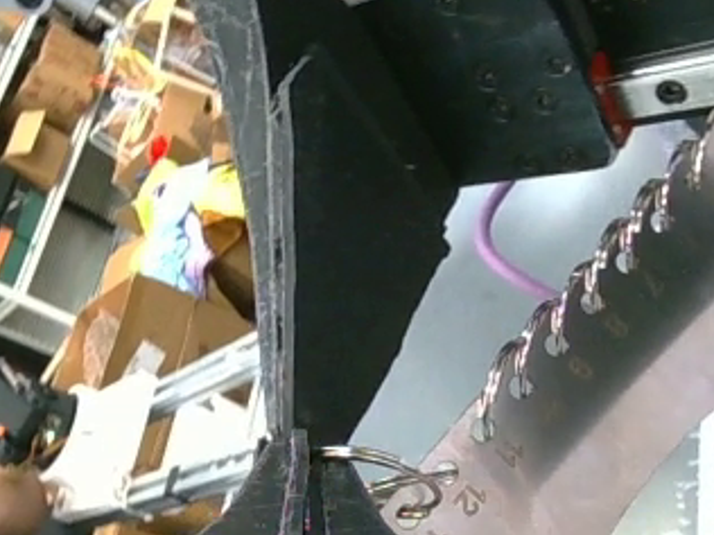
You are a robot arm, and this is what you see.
Estimate depth: the spot at (161, 267). (in inches) Reply in plain English. -> Looks like 106 inches.
Estimate depth: the spot at (154, 321). (in inches) Reply in plain English. -> Looks like 97 inches.
Estimate depth: the spot at (667, 366). (in inches) Reply in plain English. -> Looks like 6 inches.
